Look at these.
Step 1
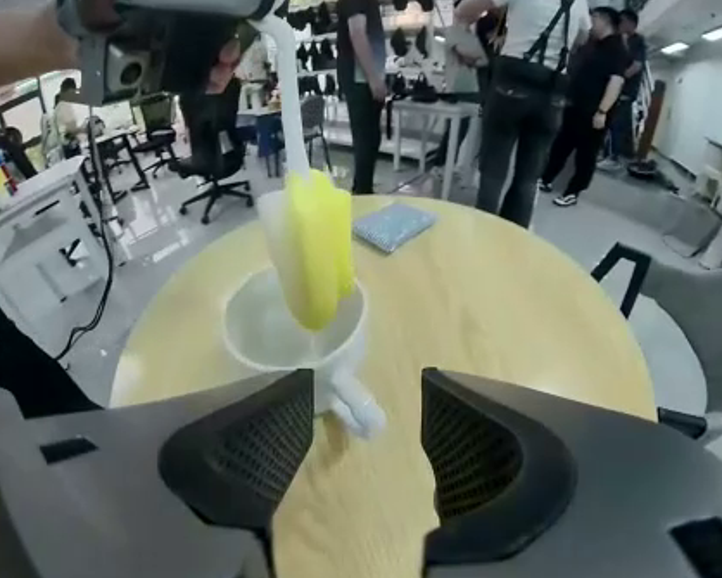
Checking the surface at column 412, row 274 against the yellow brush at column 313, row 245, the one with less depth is the yellow brush at column 313, row 245.
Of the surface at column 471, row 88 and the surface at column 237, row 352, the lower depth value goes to the surface at column 237, row 352.
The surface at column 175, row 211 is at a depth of 2.01 m.
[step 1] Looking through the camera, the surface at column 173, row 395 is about 0.22 m away.
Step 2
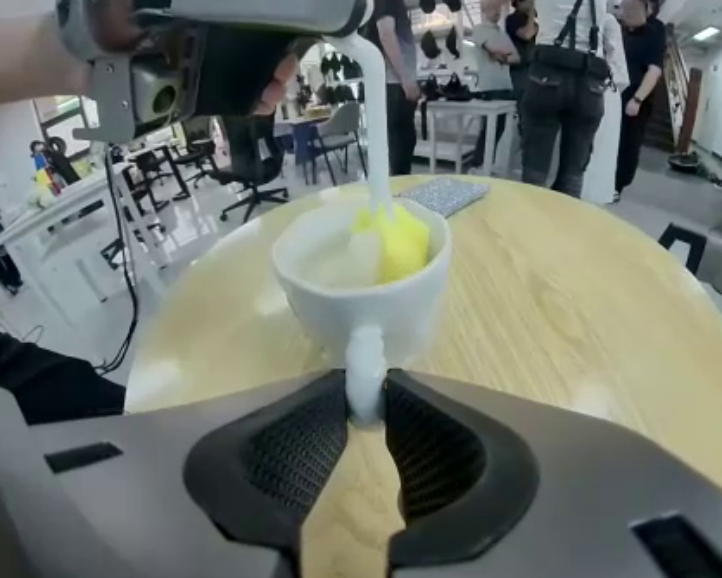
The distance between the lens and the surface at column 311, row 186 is 2.53 m.
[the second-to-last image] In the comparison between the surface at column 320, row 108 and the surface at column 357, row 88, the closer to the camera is the surface at column 357, row 88.
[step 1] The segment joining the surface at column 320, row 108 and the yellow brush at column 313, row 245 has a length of 2.45 m.
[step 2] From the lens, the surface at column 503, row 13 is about 1.29 m away.
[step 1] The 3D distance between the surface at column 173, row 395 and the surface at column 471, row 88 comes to 2.72 m.
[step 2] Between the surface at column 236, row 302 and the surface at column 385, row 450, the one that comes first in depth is the surface at column 385, row 450.
